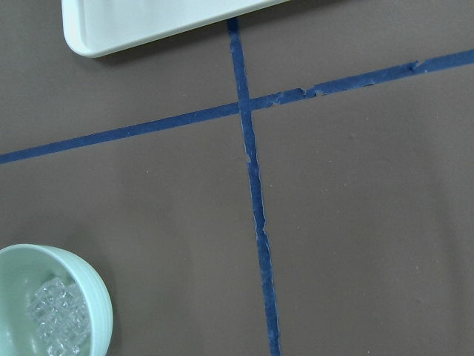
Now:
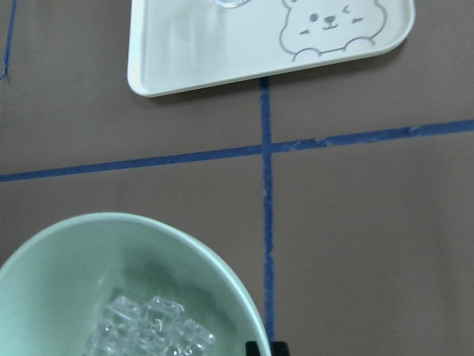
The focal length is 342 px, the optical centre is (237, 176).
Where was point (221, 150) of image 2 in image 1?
[190, 113]
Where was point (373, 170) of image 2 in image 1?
[375, 118]
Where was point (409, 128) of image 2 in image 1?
[414, 64]
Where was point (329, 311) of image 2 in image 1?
[336, 287]
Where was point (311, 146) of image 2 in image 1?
[298, 97]
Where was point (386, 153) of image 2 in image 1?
[389, 97]
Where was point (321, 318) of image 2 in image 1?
[328, 296]
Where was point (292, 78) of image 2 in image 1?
[268, 15]
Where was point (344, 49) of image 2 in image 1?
out of view
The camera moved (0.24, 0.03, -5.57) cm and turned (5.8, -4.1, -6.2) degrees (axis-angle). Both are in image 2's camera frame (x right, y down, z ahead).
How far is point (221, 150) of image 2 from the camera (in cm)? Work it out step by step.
In image 1: (190, 113)
Lens distortion: small
Without the rotation = (190, 113) rotated by (-5.8, 4.1, 6.2) degrees = (220, 145)
Shift in y = 145 - 150 = -5 px, too small to triangulate
Estimated depth ~ 36.8 cm
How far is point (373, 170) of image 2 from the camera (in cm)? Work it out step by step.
In image 1: (375, 118)
Lens distortion: small
Without the rotation = (375, 118) rotated by (-5.8, 4.1, 6.2) degrees = (407, 169)
Shift in x = 407 - 373 = 34 px
Pixels from centre = 407 - 237 = 170 px
Depth = (focal length * move right - pixels from centre * move ahead) / shift = (342 * 0.24 - 170 * (-5.57)) / 34 = (82.08 - (-946.9)) / 34 = 1028.98 / 34 = 30.3 cm
